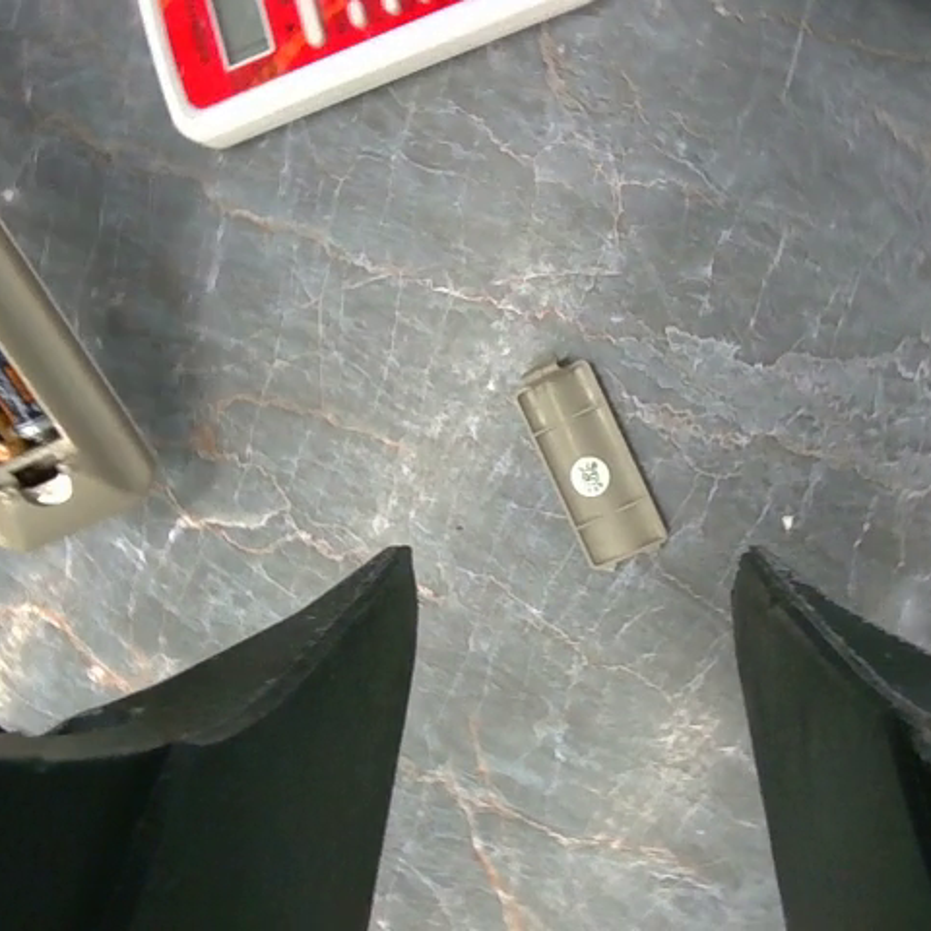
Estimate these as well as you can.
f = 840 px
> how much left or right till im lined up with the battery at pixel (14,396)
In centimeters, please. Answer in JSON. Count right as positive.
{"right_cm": -15.1}
